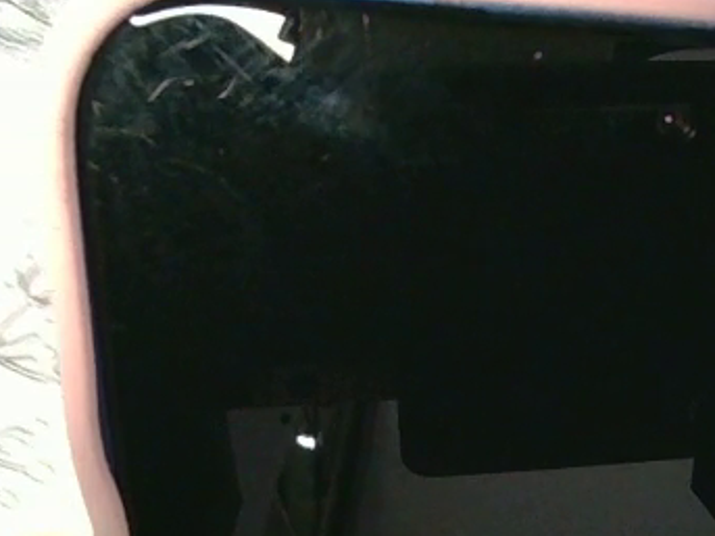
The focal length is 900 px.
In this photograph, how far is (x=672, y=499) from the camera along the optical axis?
0.075 m

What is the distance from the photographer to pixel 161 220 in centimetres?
6.7

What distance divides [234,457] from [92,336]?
0.015m

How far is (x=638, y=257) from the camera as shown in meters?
0.065

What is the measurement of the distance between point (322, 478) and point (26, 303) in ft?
0.458

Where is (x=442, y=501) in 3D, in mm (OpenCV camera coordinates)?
(7, 20, 76)

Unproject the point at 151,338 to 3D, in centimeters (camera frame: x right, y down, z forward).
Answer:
(-1.6, 0.5, 7.1)

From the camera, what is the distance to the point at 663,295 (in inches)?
2.60

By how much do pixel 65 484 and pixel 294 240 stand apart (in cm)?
15.0

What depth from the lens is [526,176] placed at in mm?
63

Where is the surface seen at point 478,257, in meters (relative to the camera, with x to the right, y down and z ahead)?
(0.009, -0.001, 0.066)

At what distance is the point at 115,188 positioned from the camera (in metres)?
0.066

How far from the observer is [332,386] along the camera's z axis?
0.072m

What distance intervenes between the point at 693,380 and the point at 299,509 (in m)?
0.035

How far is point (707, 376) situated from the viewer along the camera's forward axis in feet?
0.226

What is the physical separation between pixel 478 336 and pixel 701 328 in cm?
1.7

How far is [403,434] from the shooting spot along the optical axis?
7.4 centimetres
